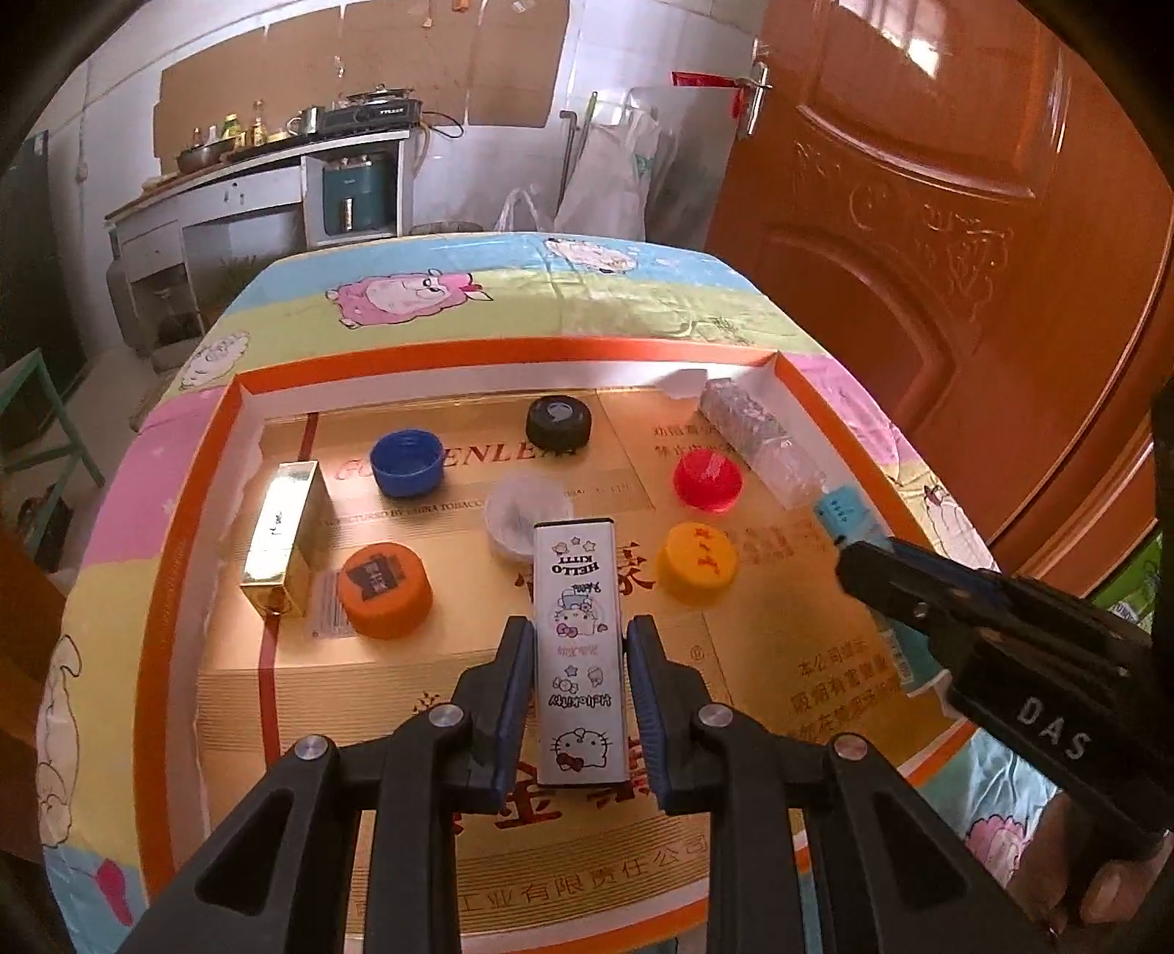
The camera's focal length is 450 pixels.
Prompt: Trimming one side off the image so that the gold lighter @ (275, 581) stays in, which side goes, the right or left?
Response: right

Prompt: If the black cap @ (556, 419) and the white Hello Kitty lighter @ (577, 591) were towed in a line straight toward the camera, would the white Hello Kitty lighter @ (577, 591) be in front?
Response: yes

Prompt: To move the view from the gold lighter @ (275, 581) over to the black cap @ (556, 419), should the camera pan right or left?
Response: right

